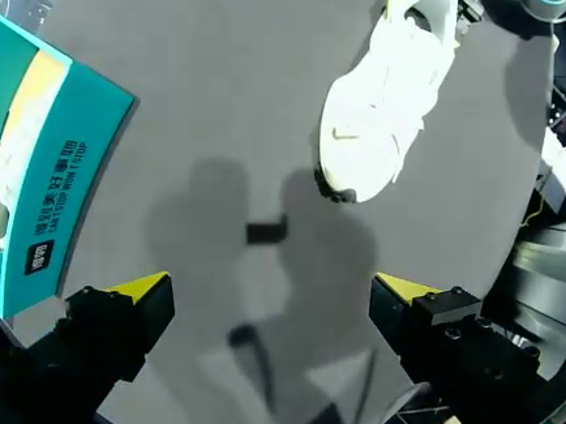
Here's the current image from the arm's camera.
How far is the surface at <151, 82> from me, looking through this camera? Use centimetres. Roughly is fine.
Depth: 32 cm.
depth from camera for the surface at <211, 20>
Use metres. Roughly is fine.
It's roughly 0.31 m from the lens.
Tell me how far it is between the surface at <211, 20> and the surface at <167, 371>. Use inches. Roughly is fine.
About 21 in, straight-line.
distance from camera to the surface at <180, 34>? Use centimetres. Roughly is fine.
That's 31 cm.
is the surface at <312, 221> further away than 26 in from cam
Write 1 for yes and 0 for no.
0
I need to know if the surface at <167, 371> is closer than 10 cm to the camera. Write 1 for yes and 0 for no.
0
